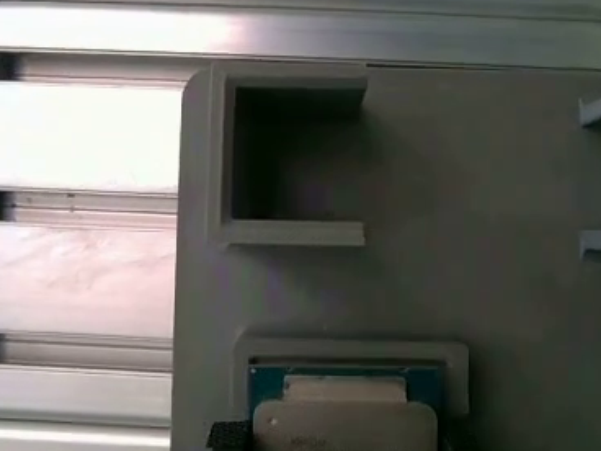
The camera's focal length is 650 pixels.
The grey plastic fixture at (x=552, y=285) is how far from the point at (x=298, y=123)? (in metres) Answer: 0.080 m
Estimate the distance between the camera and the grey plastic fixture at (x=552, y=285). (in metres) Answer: 0.171 m
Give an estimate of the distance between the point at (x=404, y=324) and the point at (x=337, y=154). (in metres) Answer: 0.048 m
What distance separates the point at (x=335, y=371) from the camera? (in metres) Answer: 0.154 m
